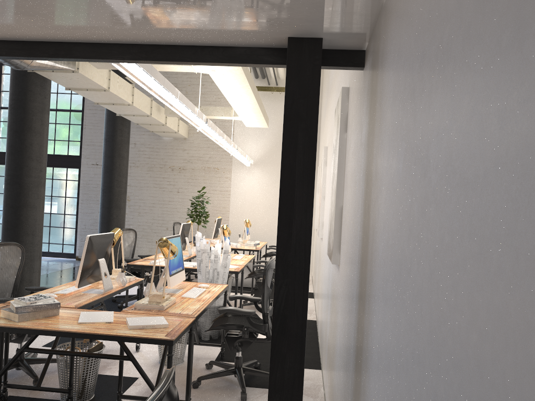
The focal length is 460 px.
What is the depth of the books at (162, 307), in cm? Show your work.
Edges: (133, 305), (175, 301)
Real span ~ 31.3 cm
Apparent span = sqrt((175 - 133)**2 + (305 - 301)**2) = 42 px
Depth = focal length * real span / apparent span = 460 * 31.3 / 42 = 342.8 cm
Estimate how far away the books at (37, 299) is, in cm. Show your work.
Edges: (11, 302), (54, 298)
Real span ~ 27.9 cm
Apparent span = sqrt((54 - 11)**2 + (302 - 298)**2) = 43 px
Depth = focal length * real span / apparent span = 460 * 27.9 / 43 = 298.5 cm
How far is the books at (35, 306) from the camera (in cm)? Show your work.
Edges: (9, 306), (60, 303)
Real span ~ 32.1 cm
Apparent span = sqrt((60 - 9)**2 + (306 - 303)**2) = 51 px
Depth = focal length * real span / apparent span = 460 * 32.1 / 51 = 289.5 cm
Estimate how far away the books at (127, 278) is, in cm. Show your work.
Edges: (111, 280), (137, 277)
Real span ~ 24.7 cm
Apparent span = sqrt((137 - 111)**2 + (280 - 277)**2) = 26 px
Depth = focal length * real span / apparent span = 460 * 24.7 / 26 = 437.0 cm
